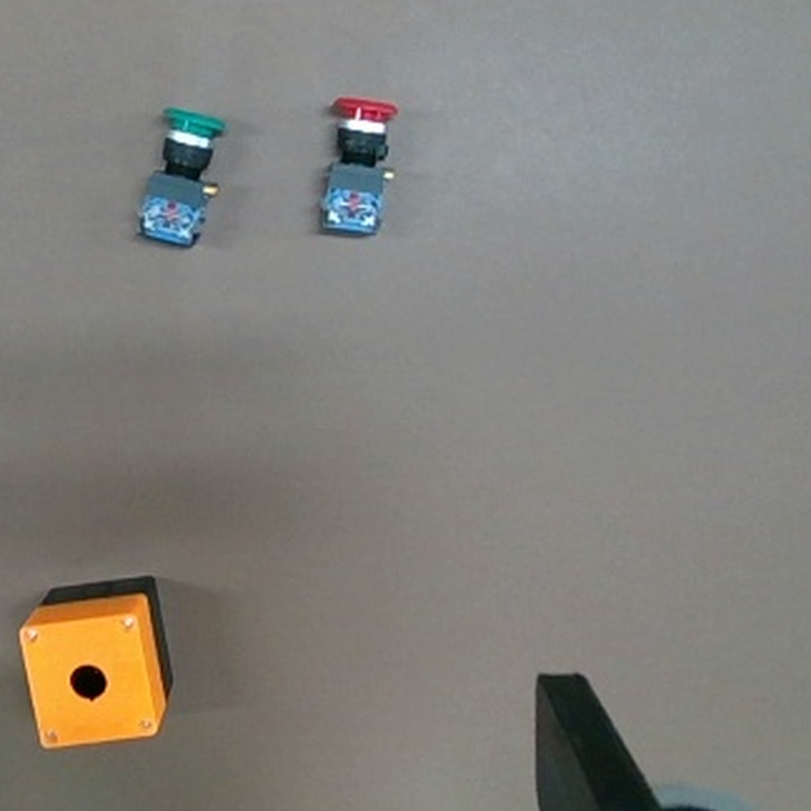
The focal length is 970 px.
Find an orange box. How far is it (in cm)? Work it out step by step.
Position in the image: (96, 657)
Opposite edges: (85, 584), (107, 740)
Size in pixels = sqrt((107 - 85)^2 + (740 - 584)^2) = 158 px
Real size: about 9.6 cm
Distance from the camera = focal length * real size / size in pixels = 970 * 9.6 / 158 = 58.9 cm
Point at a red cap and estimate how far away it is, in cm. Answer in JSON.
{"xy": [364, 111], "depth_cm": 56.7}
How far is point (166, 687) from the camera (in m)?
0.628
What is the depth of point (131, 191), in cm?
60.1
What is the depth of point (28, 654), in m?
0.578
